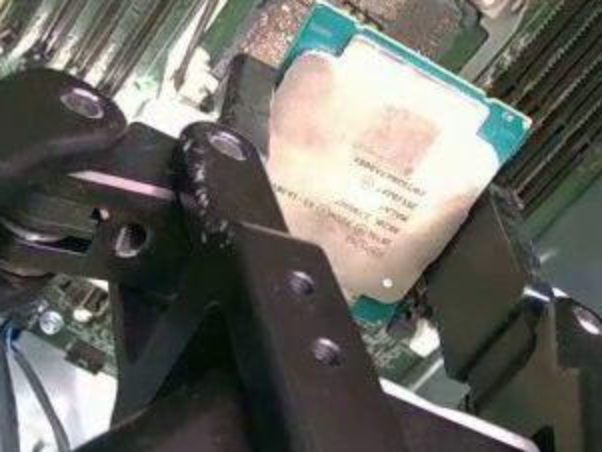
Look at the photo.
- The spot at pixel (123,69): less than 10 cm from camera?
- no
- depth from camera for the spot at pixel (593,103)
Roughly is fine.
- That's 24 cm.
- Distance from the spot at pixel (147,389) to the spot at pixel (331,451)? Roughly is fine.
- Just about 4 cm.
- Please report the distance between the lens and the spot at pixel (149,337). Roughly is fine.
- The depth is 11 cm.
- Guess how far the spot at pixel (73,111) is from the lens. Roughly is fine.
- Its depth is about 10 cm.
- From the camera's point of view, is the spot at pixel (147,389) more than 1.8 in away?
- yes
